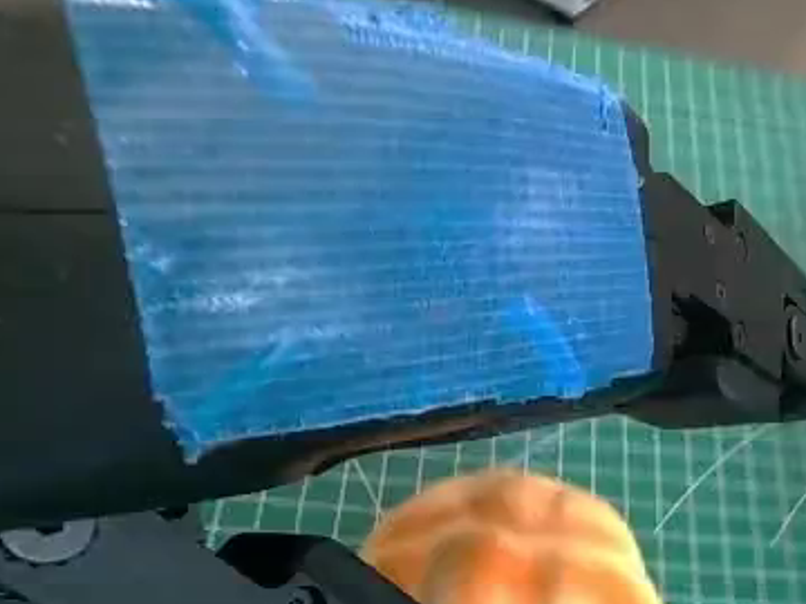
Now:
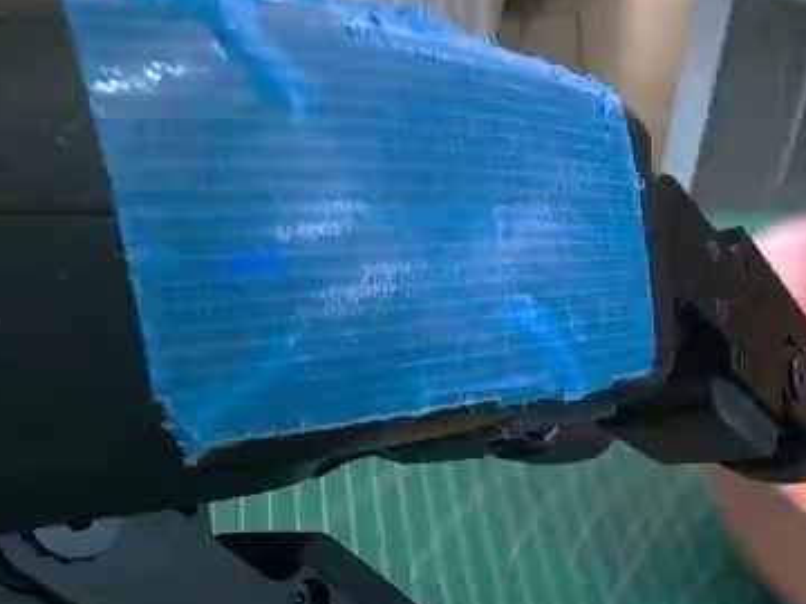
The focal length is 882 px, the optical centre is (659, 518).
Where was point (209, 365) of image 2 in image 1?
on the gripper
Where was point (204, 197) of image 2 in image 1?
on the gripper
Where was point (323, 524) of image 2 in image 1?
[556, 444]
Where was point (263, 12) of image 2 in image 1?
on the gripper
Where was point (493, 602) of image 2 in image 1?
[751, 594]
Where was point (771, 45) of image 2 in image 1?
out of view
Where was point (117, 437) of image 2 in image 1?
on the gripper
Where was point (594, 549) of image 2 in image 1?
out of view
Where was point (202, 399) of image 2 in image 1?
on the gripper
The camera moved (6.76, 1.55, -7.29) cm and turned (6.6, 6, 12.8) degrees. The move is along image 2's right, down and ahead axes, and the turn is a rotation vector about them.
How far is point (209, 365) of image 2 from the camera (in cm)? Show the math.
In image 1: it moves with the camera, so can't triangulate
Depth ≈ 5.4 cm
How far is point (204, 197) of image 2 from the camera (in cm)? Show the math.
In image 1: it moves with the camera, so can't triangulate
Depth ≈ 5.3 cm
